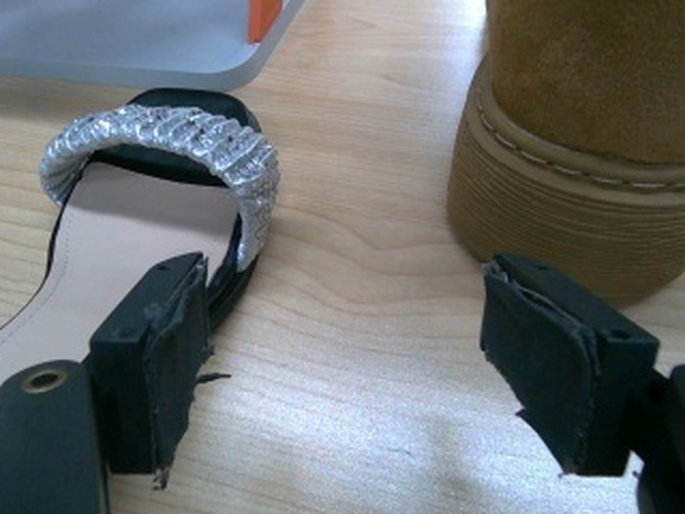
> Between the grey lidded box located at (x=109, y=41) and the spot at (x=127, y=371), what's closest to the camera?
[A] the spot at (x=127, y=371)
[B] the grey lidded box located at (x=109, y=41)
[A] the spot at (x=127, y=371)
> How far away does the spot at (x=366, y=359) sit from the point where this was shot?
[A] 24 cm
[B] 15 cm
[B] 15 cm
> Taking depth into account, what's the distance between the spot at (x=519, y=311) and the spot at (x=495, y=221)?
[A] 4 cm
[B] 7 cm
[B] 7 cm
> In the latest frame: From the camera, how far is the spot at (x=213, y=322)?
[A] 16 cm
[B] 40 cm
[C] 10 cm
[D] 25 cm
[A] 16 cm
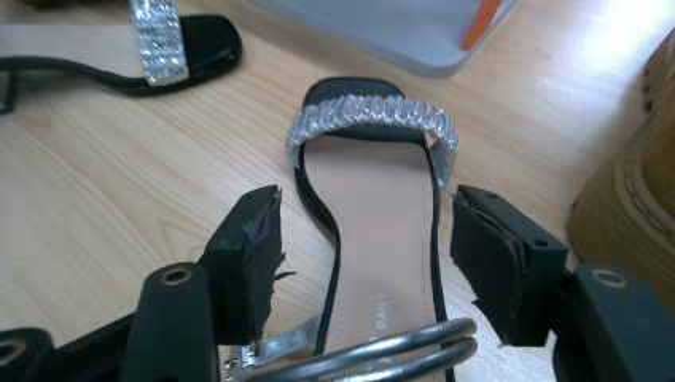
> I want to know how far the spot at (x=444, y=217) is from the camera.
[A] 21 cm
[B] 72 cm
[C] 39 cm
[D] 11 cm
[A] 21 cm
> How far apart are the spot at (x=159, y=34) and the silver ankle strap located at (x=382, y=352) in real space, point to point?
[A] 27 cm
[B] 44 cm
[A] 27 cm
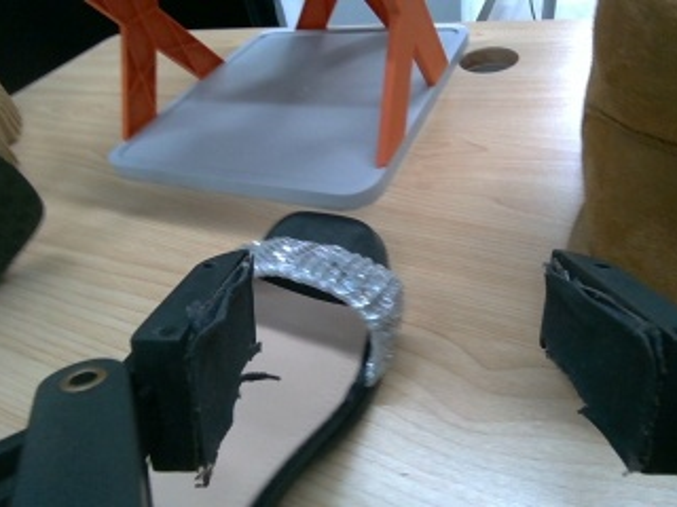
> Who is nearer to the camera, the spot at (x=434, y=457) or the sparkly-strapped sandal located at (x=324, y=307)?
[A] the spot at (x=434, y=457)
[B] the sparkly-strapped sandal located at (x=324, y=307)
[A] the spot at (x=434, y=457)
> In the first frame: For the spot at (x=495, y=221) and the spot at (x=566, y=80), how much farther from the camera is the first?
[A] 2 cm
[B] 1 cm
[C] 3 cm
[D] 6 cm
[C] 3 cm
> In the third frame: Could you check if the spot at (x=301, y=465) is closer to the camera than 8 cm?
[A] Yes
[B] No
[B] No
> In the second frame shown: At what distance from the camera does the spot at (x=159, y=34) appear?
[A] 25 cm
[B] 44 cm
[A] 25 cm
